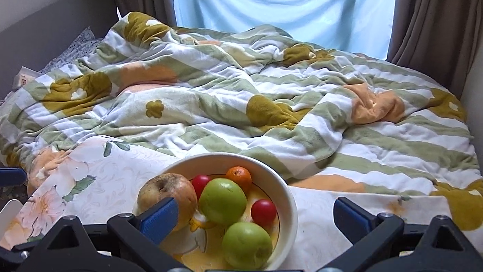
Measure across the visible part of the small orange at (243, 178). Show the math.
Actual size ≈ 3.4 cm
Opposite edges: (229, 168), (251, 184)
Apparent size = sqrt((251 - 229)^2 + (184 - 168)^2) = 27 px
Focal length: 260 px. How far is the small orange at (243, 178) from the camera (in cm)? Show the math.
Depth = focal length * actual size / apparent size = 260 * 3.4 / 27 = 32.7 cm
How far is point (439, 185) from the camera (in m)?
0.503
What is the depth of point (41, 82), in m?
0.772
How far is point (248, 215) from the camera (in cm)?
30.6
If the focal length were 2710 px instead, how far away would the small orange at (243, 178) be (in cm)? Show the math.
Depth = focal length * actual size / apparent size = 2710 * 3.4 / 27 = 341.3 cm
